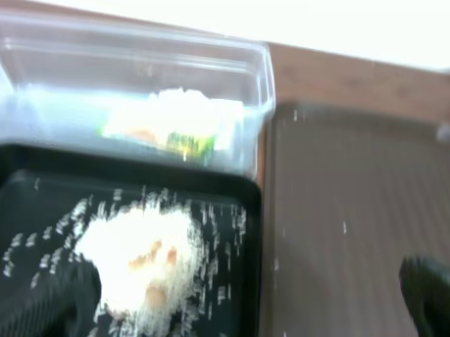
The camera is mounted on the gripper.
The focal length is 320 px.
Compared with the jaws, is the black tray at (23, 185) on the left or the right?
left
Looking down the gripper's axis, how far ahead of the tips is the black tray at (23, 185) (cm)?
20.6 cm
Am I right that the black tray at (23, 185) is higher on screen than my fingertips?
yes
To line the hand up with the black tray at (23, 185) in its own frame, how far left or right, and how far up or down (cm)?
23.0 cm left / 9.2 cm down
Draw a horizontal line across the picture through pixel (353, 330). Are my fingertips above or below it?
above
